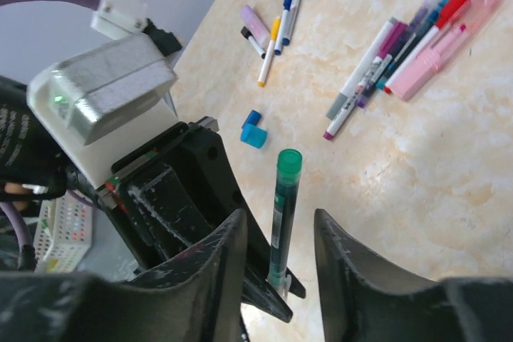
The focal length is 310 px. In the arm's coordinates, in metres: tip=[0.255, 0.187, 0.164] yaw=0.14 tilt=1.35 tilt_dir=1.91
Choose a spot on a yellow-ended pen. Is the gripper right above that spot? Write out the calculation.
Yellow-ended pen: pixel (277, 19)
Where the gripper would land: (404, 253)
Offset right in the picture ≈ -0.133 m
Offset up in the picture ≈ 0.357 m
Picture right, in the arm's axes = (cos(yaw), sin(yaw)) = (cos(0.14), sin(0.14)) = (0.990, 0.140)
Picture up, in the arm's axes = (-sin(yaw), cos(yaw)) = (-0.140, 0.990)
Move = offset right × picture right + offset up × picture up = -0.133 × (0.990, 0.140) + 0.357 × (-0.140, 0.990) = (-0.182, 0.335) m
Goal = tip + move = (0.255, 0.187) + (-0.182, 0.335) = (0.073, 0.522) m
Length of the move = √((-0.182)² + 0.335²) = 0.381 m
Lined up (within 0.02 m)? 0.381 ≥ 0.02, so no
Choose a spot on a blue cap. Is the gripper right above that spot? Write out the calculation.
Blue cap: pixel (254, 135)
Where the gripper would land: (404, 253)
Offset right in the picture ≈ -0.171 m
Offset up in the picture ≈ 0.170 m
Picture right, in the arm's axes = (cos(yaw), sin(yaw)) = (cos(0.14), sin(0.14)) = (0.990, 0.140)
Picture up, in the arm's axes = (-sin(yaw), cos(yaw)) = (-0.140, 0.990)
Move = offset right × picture right + offset up × picture up = -0.171 × (0.990, 0.140) + 0.170 × (-0.140, 0.990) = (-0.193, 0.144) m
Goal = tip + move = (0.255, 0.187) + (-0.193, 0.144) = (0.062, 0.331) m
Length of the move = √((-0.193)² + 0.144²) = 0.241 m
Lined up (within 0.02 m)? 0.241 ≥ 0.02, so no
